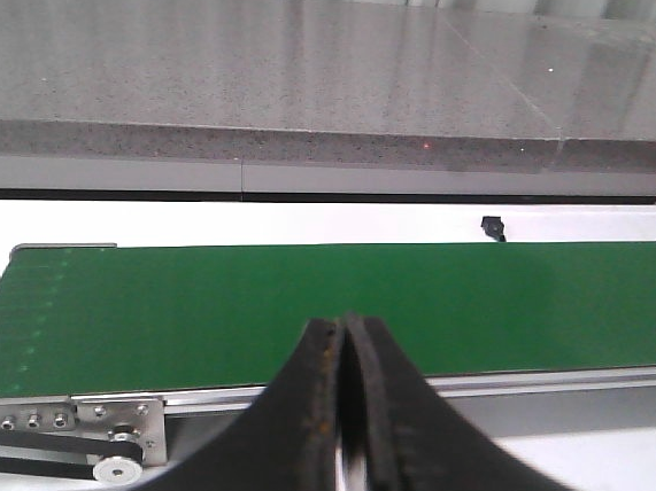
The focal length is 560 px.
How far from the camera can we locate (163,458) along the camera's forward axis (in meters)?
0.389

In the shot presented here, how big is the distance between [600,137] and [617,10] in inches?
30.86

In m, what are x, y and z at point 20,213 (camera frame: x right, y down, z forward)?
(-0.327, -0.034, 0.612)

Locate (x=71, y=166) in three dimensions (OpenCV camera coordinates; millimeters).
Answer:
(-280, -86, 625)

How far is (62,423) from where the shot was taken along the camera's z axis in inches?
13.81

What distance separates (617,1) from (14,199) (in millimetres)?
1261

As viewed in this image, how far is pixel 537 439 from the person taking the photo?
16.80 inches

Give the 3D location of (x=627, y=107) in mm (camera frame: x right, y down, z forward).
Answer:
(403, -186, 747)

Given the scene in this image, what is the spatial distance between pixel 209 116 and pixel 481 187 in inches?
13.35

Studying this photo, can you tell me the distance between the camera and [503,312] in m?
0.436

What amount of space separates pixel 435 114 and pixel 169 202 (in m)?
0.334

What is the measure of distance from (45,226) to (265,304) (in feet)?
1.002

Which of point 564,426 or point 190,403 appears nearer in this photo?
point 190,403

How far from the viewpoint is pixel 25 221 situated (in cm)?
60.2

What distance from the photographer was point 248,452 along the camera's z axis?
6.8 centimetres

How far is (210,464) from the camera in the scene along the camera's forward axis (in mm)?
65

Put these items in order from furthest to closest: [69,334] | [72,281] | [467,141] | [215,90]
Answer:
1. [215,90]
2. [467,141]
3. [72,281]
4. [69,334]

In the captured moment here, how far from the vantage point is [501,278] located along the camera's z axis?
469 mm

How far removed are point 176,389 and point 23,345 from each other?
109 millimetres

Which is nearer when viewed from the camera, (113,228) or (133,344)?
(133,344)

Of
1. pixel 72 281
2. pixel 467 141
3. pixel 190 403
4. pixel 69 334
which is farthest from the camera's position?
pixel 467 141

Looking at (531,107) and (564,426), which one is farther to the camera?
(531,107)

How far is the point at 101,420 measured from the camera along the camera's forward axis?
0.359 metres
